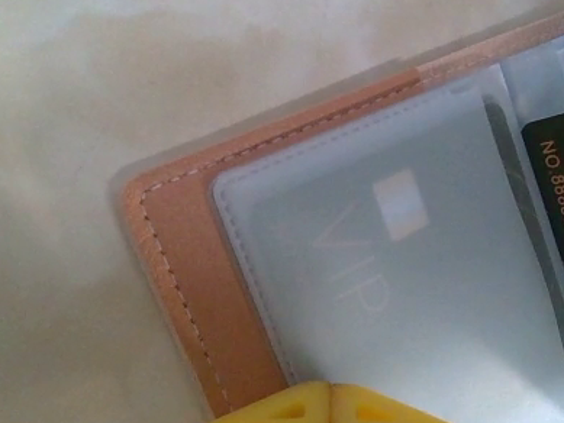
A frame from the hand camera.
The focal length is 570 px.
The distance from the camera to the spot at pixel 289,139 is 9.8 cm.
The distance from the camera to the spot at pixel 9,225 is 8.2 cm.
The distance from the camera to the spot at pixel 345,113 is 10.2 cm.
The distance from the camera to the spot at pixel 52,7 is 8.3 cm.
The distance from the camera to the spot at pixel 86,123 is 8.6 cm.
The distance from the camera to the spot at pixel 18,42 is 8.2 cm.
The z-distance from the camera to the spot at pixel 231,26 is 9.4 cm.
